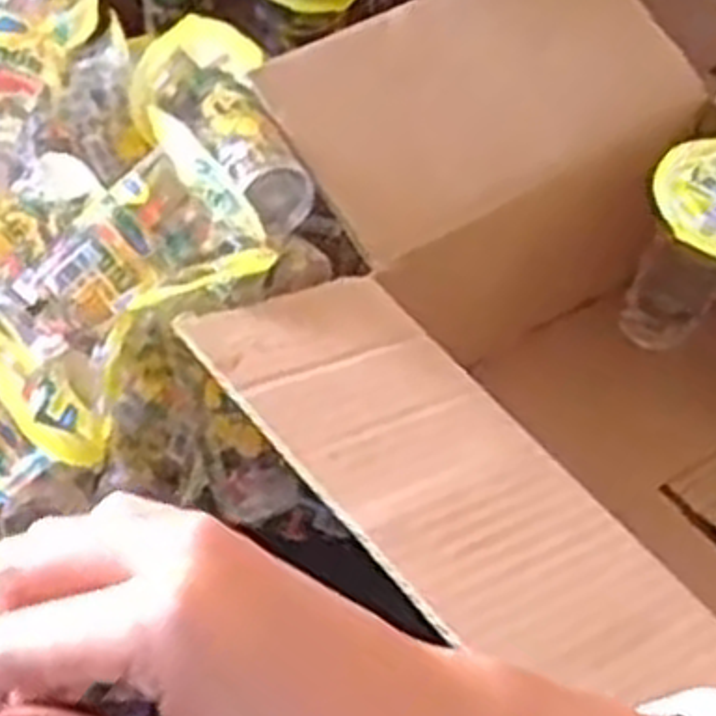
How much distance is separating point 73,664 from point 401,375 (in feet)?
1.12

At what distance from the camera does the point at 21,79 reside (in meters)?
0.63

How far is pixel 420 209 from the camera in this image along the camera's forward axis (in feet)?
2.20

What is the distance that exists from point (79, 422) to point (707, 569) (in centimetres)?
34.1

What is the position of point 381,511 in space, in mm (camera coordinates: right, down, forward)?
(8, 60, 530)

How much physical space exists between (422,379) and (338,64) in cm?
17.6

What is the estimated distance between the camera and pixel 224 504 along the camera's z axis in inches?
25.25

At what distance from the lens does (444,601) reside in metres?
0.50

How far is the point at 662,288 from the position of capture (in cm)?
79.8

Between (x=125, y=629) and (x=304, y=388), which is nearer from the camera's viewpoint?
(x=125, y=629)

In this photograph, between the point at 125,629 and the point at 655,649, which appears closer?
the point at 125,629

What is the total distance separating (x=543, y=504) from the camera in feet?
1.87

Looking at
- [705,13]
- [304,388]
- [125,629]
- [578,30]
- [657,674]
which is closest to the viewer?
[125,629]

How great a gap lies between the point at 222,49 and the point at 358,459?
272 mm

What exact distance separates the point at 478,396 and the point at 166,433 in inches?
5.86

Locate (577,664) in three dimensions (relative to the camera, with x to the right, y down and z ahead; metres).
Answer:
(0.078, 0.111, 0.504)

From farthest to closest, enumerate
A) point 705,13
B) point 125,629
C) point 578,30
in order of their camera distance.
point 705,13, point 578,30, point 125,629

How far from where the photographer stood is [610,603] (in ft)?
1.75

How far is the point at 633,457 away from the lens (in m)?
0.76

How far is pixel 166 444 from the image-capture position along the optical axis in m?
0.64

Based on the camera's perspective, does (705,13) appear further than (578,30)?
Yes

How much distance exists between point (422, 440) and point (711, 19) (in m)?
0.58

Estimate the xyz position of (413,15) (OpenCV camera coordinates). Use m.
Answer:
(0.027, -0.177, 0.708)
